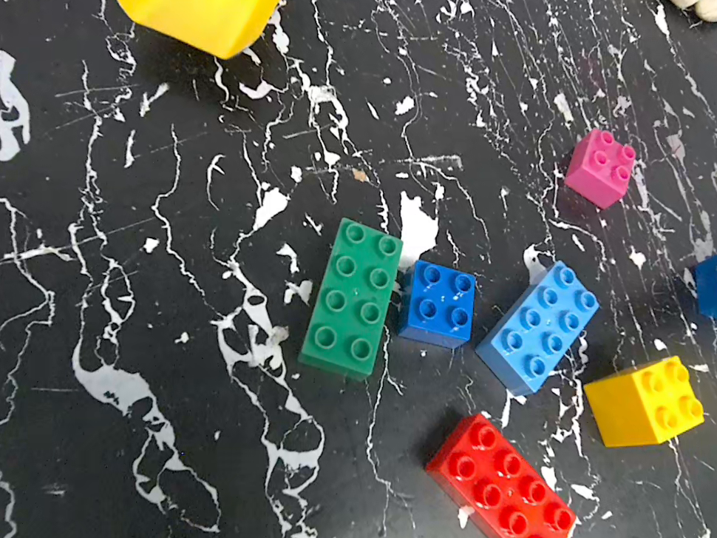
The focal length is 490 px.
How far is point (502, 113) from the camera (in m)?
0.30
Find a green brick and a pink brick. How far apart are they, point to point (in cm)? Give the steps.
Green brick: at (338, 346), depth ≈ 21.2 cm
Pink brick: at (600, 167), depth ≈ 28.9 cm
Difference in the image plane ≈ 16.8 cm
Depth difference = 28.9 - 21.2 = 7.7 cm
Total distance = √(difference in the image plane² + depth difference²) = √(16.8² + 7.7²) = 18.5 cm
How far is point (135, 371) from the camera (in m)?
0.20
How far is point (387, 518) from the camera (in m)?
0.22
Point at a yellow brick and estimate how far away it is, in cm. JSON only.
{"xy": [644, 405], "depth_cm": 23.3}
